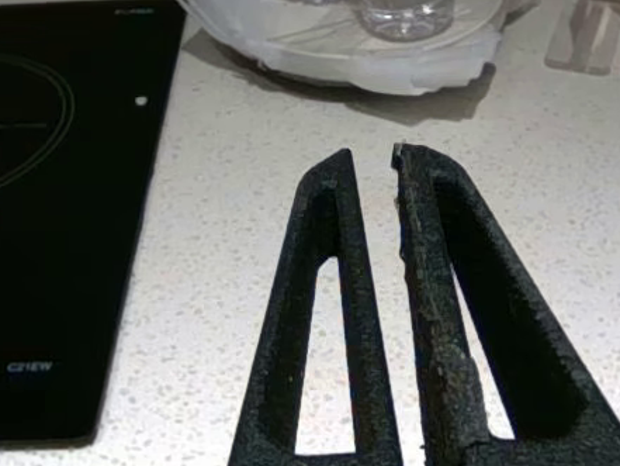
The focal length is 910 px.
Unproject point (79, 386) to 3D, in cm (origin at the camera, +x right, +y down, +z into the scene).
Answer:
(-10.5, 6.9, 41.5)

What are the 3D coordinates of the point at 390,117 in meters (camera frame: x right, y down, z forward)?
(0.050, -0.074, 0.576)

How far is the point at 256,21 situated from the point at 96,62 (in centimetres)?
11.9

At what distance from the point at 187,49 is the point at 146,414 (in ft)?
1.06

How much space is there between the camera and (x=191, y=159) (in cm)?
55.0

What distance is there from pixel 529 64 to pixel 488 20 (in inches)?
1.74

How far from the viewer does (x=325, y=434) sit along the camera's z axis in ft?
1.21

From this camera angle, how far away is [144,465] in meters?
0.39

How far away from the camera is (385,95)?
59.7cm

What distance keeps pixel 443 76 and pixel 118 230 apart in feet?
0.71

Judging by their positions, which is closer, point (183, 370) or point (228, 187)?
point (183, 370)

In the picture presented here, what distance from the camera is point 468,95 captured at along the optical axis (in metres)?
0.59

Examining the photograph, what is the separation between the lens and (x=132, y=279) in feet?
1.55

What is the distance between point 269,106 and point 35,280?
197mm

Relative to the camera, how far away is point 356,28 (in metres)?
0.61

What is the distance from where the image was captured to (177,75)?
62.5 centimetres

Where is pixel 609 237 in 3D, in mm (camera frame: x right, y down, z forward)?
(159, 2, 482)

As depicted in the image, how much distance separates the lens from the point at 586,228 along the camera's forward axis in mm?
488

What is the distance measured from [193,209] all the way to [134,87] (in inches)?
5.49
